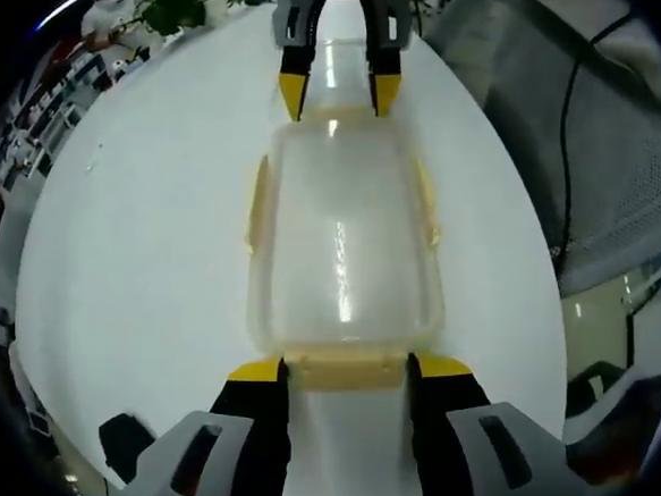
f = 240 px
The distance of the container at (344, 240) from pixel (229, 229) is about 3.2 in.
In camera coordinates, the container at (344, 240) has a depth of 5.9 in.
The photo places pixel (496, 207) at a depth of 5.9 in.
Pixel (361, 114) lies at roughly 7.6 in from the camera.
